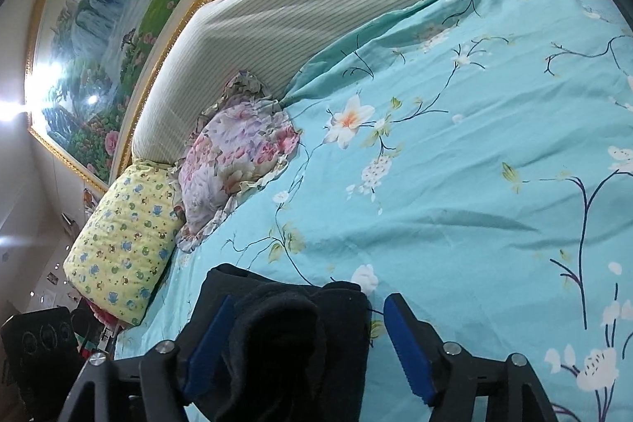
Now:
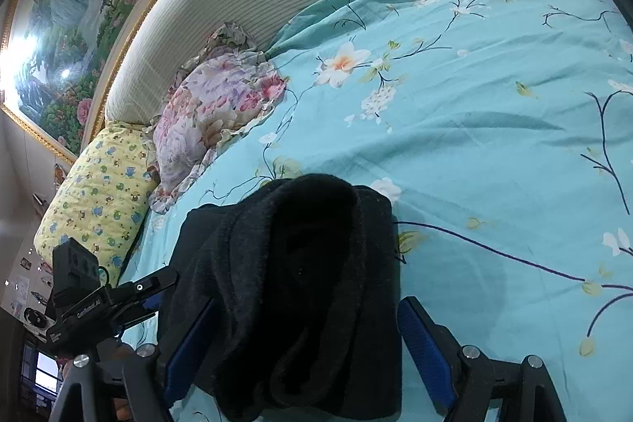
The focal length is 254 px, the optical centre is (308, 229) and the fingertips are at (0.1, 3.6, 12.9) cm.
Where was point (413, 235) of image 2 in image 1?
[381, 325]
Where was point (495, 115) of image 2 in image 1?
[468, 215]
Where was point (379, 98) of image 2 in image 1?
[377, 170]
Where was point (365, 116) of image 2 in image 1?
[363, 189]
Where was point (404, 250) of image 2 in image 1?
[373, 336]
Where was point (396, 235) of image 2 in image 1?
[369, 321]
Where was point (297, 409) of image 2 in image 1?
out of view
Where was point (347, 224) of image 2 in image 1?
[312, 332]
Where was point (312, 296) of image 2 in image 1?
[282, 380]
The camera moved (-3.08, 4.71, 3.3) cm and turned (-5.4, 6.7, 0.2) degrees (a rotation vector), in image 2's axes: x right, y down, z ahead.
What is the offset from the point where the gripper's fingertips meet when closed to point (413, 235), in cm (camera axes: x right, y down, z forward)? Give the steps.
In image 1: (381, 325)
Lens distortion: small
Without the rotation = (381, 325) rotated by (5.4, -6.7, -0.2) degrees = (348, 296)
Shift in x = 348 - 413 = -65 px
Pixels from centre = 348 - 308 = 40 px
Depth = (focal length × move right - pixels from centre × move ahead) / shift = (254 × (-3.08) - 40 × 3.3) / (-65) = (-782.32 - 132) / (-65) = -914.32 / (-65) = 14.1 cm
Right of the camera ≈ 6.2 cm
Down from the camera ≈ 0.4 cm
Offset = (right, down, depth) - fingertips = (6.2, 0.4, 14.1) - (0.1, 3.6, 12.9) = (6.1, -3.2, 1.2) cm
Between the fingers? no
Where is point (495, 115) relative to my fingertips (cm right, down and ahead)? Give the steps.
In image 1: (468, 215)
Lens distortion: too large to triangulate
Depth by eye ≈ 11.9 cm
Right of the camera ≈ 12.2 cm
Down from the camera ≈ -7.4 cm
Offset = (right, down, depth) - fingertips = (12.2, -7.4, 11.9) - (0.1, 3.6, 12.9) = (12.1, -11.0, -1.0) cm
Between the fingers? no
